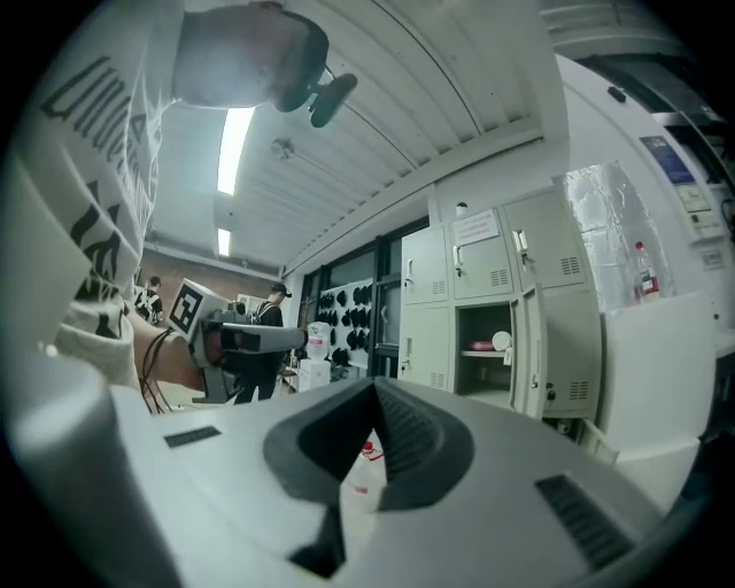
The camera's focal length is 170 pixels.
Input: Work out how far the spot at x=462, y=315 is from the camera's viewpoint. Measure in m. Number only.
Output: 0.81
Input: How far away does the spot at x=323, y=257 sit from the point where this was shot? Measure in m. Number only.
Output: 3.32
Input: Is the spot at x=331, y=357 nearer to the point the photo was taken from than the spot at x=402, y=229? (yes/no)
Output: no
